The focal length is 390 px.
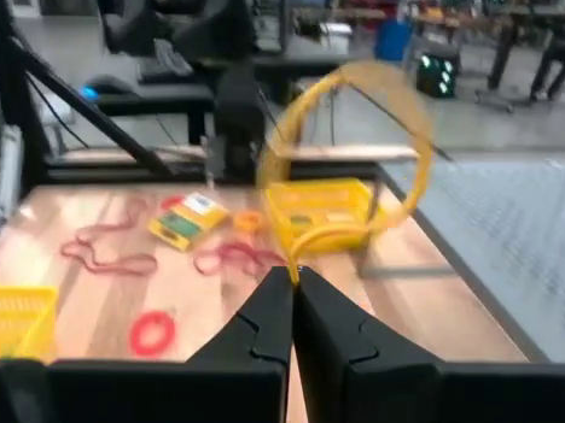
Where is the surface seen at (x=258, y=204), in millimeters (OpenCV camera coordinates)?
(-41, -12, 652)

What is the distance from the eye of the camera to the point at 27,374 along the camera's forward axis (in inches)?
1.28

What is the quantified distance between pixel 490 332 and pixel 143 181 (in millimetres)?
567

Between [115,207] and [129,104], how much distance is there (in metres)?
0.437

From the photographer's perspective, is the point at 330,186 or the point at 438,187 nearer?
the point at 438,187

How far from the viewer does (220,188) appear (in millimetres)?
689

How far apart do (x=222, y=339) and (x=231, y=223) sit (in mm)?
535

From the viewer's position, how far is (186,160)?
0.735 metres

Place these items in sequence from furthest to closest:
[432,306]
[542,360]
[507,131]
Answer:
[507,131], [432,306], [542,360]

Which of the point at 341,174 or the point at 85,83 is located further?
the point at 85,83

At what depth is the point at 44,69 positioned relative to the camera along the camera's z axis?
564 mm

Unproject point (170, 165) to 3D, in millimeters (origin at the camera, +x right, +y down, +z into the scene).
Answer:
(-206, -84, 708)

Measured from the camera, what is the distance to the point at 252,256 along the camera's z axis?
52.9cm

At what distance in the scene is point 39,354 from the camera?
0.347 metres

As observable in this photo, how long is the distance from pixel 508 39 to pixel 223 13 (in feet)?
16.421

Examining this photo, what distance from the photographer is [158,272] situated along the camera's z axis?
0.485 m

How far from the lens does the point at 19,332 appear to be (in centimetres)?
37.3

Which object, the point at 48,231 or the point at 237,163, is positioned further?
the point at 237,163

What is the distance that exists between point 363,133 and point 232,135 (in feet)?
9.671

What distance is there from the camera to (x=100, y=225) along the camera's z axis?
22.17 inches

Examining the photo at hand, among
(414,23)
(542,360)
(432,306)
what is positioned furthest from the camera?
(414,23)

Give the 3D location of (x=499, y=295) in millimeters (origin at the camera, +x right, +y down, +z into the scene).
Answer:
(137, 54, 259)

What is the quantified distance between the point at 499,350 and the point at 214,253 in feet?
1.136
